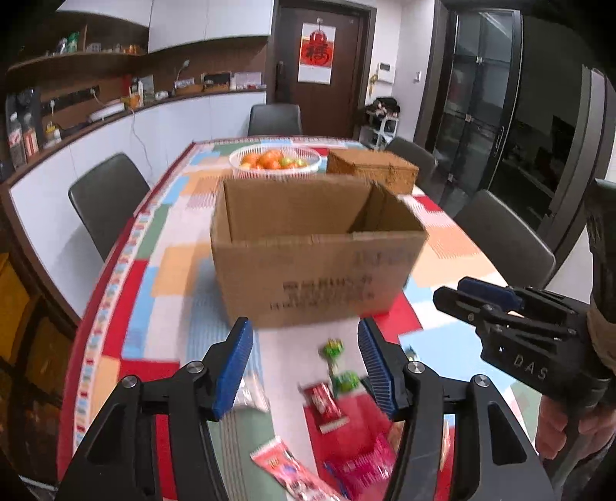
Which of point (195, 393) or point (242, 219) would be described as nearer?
point (195, 393)

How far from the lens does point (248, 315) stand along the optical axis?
0.881ft

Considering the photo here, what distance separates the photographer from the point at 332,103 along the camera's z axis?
2032 mm

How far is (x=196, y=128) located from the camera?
5.122 feet

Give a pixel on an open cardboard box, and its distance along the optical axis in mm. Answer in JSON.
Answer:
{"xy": [316, 251], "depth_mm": 217}

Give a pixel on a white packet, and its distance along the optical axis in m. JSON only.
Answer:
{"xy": [250, 393], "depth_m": 0.221}

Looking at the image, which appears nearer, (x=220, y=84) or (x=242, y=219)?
(x=242, y=219)

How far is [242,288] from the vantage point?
0.234 metres

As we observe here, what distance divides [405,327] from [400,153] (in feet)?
2.725

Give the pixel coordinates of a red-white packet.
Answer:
[285,466]

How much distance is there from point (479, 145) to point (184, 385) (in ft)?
5.902

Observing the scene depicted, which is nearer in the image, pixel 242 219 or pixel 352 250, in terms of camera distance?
pixel 352 250

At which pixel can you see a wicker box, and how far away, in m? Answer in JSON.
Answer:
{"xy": [372, 170], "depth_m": 0.565}

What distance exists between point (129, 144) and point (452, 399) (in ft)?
5.442

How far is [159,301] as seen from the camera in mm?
314

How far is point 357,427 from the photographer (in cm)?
21.3

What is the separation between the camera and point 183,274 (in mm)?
360

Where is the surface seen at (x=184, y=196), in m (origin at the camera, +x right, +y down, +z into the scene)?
(-0.322, -0.175, 0.555)

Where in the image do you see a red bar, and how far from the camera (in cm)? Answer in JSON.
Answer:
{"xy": [323, 405], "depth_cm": 21.9}

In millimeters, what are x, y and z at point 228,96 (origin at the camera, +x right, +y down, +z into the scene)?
(-600, -1300, 1456)

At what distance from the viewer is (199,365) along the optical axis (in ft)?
0.242

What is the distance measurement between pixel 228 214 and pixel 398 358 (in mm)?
303
